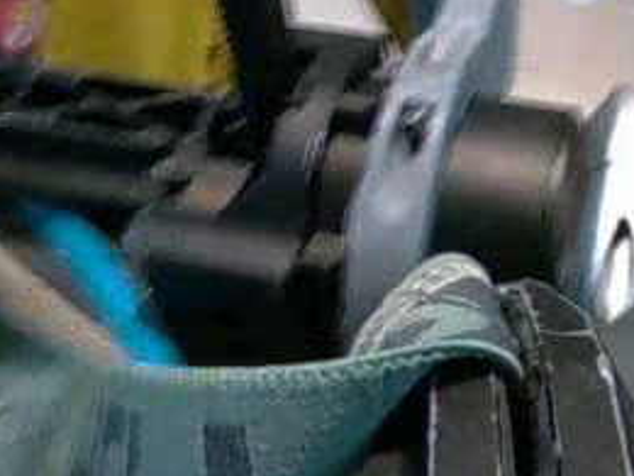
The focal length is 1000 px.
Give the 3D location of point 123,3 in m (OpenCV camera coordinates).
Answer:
(-0.102, -0.124, 0.527)

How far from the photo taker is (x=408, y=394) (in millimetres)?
83

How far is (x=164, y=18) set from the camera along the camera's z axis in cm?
53.7

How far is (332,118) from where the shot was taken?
177 millimetres

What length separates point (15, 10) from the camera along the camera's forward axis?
1.601 ft

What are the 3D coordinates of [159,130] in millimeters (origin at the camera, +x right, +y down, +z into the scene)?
(-29, -20, 188)

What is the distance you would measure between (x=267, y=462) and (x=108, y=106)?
4.65 inches

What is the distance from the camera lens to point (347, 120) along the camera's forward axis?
0.585ft

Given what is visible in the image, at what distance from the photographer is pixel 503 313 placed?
9.3 centimetres

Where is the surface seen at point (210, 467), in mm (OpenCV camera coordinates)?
(-10, 21, 96)

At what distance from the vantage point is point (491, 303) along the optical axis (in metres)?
0.09

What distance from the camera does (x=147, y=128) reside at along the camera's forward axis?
0.621 ft

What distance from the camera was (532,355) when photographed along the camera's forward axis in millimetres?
87
